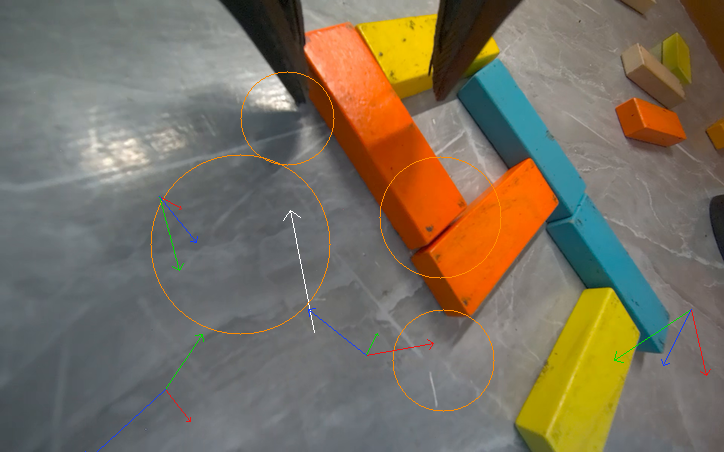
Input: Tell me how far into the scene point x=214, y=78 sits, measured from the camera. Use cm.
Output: 9.5
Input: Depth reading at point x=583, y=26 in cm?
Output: 25.2
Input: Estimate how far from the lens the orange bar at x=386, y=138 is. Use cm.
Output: 10.3
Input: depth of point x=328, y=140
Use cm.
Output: 10.8
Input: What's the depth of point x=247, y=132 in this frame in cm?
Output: 9.5
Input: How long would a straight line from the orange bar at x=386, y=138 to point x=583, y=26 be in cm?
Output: 29.8
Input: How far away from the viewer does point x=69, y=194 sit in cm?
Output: 7.1
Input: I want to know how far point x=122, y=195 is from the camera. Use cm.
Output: 7.5
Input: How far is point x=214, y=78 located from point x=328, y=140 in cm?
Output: 4.6
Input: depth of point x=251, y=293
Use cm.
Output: 8.3
